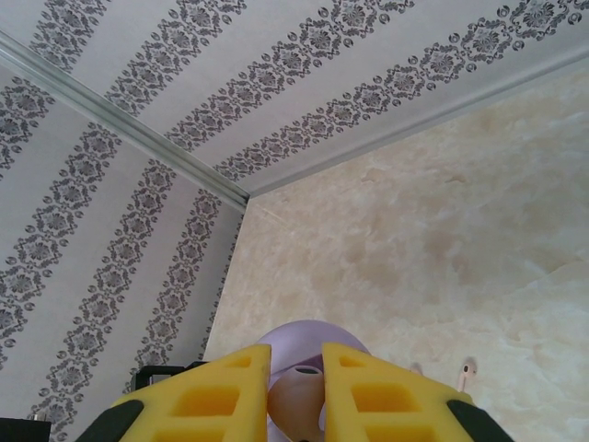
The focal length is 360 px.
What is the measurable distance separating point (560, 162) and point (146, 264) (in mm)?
720

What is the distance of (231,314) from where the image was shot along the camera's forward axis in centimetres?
72.4

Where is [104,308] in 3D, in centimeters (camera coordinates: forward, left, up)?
(68.1, 36.0, -15.7)

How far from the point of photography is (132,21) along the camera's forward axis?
0.56 metres

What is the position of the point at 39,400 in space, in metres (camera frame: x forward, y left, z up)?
(0.585, 0.417, -0.286)

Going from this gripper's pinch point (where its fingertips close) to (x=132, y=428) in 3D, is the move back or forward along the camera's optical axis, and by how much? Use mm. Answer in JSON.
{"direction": "back", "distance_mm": 37}

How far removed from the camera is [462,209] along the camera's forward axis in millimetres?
468

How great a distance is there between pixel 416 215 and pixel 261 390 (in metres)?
0.48

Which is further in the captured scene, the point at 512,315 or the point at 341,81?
the point at 341,81

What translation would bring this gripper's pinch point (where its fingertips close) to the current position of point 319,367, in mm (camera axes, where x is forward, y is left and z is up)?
(2, -6, -2)

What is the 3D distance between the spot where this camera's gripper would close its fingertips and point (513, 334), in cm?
35.6

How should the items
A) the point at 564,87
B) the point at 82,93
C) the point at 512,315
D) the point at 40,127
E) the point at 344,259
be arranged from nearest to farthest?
the point at 512,315
the point at 564,87
the point at 344,259
the point at 40,127
the point at 82,93

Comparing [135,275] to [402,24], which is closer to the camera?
[402,24]

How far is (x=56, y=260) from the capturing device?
640 millimetres

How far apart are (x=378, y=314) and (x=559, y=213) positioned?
238 millimetres

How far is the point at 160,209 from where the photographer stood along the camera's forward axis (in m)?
0.80

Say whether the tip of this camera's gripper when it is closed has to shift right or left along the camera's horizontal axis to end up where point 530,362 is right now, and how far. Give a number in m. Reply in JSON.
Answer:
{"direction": "right", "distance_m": 0.224}

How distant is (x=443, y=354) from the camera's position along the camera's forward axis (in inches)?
15.81

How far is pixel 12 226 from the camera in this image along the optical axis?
605 millimetres

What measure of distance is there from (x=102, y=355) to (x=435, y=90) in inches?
28.95

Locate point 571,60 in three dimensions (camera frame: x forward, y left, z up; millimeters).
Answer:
(457, -354, 210)

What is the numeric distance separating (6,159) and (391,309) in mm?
677

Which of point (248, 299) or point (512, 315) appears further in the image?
point (248, 299)

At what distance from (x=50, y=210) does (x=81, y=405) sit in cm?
34.9

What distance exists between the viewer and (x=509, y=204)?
0.43 metres

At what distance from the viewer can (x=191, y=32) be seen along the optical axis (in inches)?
21.85

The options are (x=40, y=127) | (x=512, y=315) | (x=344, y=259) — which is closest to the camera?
(x=512, y=315)
